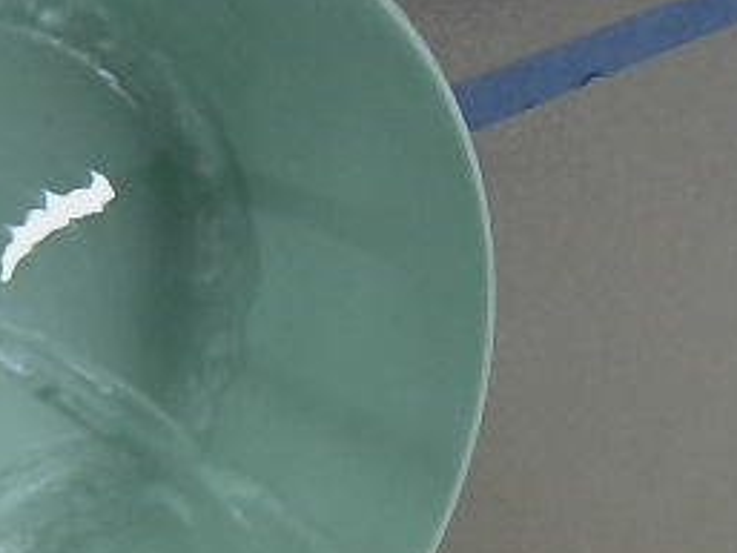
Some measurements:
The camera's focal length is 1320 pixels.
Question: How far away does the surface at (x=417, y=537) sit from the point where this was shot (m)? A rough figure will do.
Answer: It's 0.20m away.

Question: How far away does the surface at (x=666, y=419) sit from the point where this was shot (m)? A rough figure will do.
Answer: It's 0.32m away.

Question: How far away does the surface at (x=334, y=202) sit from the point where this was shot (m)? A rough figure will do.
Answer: It's 0.19m away.

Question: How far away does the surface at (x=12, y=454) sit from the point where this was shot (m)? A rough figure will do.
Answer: It's 0.19m away.

